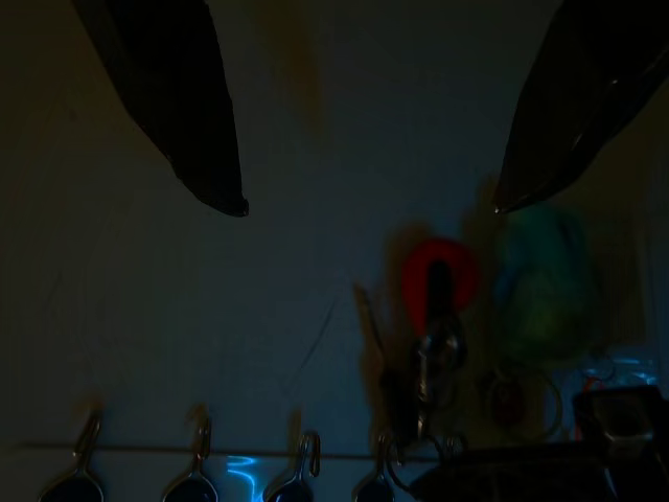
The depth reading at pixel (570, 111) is 7.7 centimetres.
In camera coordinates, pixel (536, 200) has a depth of 9.6 centimetres.
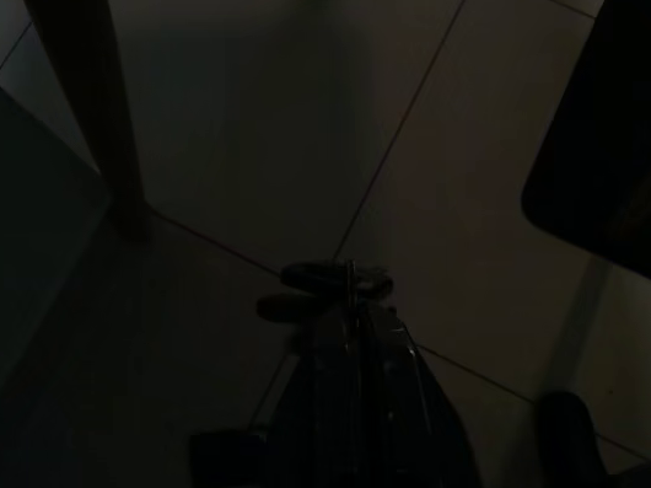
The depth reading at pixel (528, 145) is 72.2 centimetres.
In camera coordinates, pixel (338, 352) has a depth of 8.3 centimetres.
